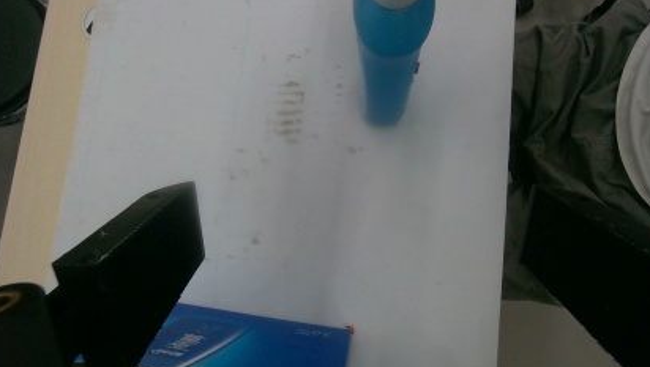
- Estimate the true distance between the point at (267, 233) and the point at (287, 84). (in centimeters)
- ~17.1 cm
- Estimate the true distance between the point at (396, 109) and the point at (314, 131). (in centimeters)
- ~9.7 cm
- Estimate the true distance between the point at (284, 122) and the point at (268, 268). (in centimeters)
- ~16.2 cm
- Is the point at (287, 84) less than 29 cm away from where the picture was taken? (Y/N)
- N
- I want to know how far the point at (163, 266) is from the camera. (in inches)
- ~3.1 in
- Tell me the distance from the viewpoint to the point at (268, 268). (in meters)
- ~0.367 m
